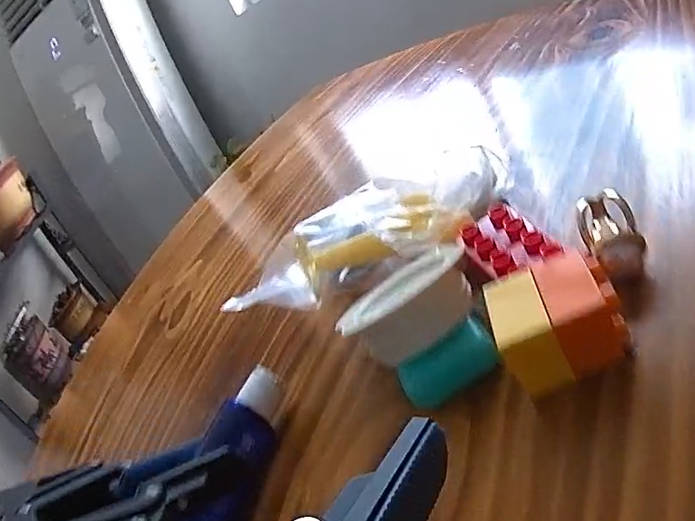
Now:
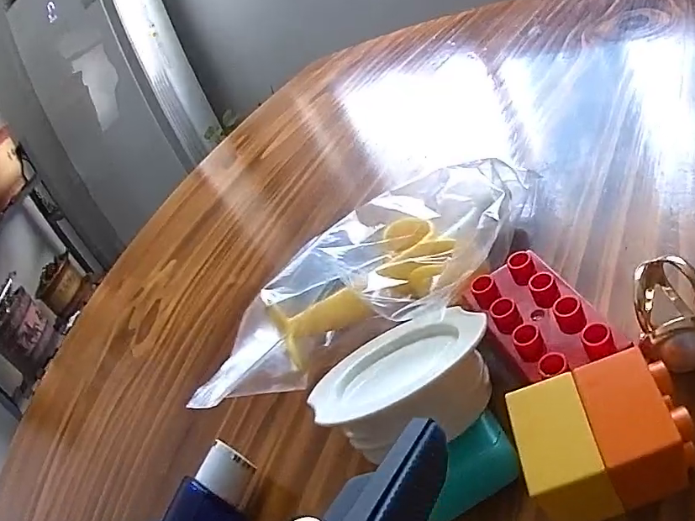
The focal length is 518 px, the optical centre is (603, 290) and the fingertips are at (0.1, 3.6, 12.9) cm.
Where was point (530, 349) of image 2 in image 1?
[503, 267]
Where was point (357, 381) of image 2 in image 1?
[371, 305]
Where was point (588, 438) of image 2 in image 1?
[541, 310]
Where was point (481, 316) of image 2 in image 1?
[466, 248]
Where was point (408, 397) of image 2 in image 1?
[411, 298]
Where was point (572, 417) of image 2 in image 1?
[530, 298]
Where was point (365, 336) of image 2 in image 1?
[373, 273]
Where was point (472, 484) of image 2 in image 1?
[460, 371]
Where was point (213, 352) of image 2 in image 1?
[233, 341]
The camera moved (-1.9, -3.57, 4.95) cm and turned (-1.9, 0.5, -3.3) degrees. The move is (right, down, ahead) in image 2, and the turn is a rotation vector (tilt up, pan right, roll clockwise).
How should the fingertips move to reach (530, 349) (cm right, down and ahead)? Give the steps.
In image 1: (503, 267)
Lens distortion: small
Corrected for the turn = (503, 267) rotated by (1.9, -0.5, 3.3) degrees = (500, 244)
Disparity in y = 244 - 349 = -105 px
Pixels from centre = 244 - 290 = -46 px
Depth = (focal length × move down - pixels from centre × move ahead) / disparity = (518 × (-3.57) - (-46) × 4.95) / (-105) = (-1849.26 - (-227.7)) / (-105) = -1621.56 / (-105) = 15.4 cm
Right of the camera = (x - centre x) × depth / focal length = (530 - 603) × 15.4 / 518 = -2.2 cm
Down from the camera = (y - centre y) × depth / focal length = (349 - 290) × 15.4 / 518 = 1.8 cm
Offset = (right, down, depth) - fingertips = (-2.2, 1.8, 15.4) - (0.1, 3.6, 12.9) = (-2.3, -1.8, 2.5) cm
Between the fingers? no
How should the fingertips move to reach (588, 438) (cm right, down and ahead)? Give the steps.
In image 1: (541, 310)
Lens distortion: small
Corrected for the turn = (541, 310) rotated by (1.9, -0.5, 3.3) degrees = (536, 289)
Disparity in y = 289 - 438 = -149 px
Pixels from centre = 289 - 290 = -1 px
Depth = (focal length × move down - pixels from centre × move ahead) / disparity = (518 × (-3.57) - (-1) × 4.95) / (-149) = (-1849.26 - (-4.95)) / (-149) = -1844.31 / (-149) = 12.4 cm
Right of the camera ≈ -0.4 cm
Down from the camera ≈ 3.7 cm
Offset = (right, down, depth) - fingertips = (-0.4, 3.7, 12.4) - (0.1, 3.6, 12.9) = (-0.5, 0.1, -0.5) cm
Between the fingers? yes
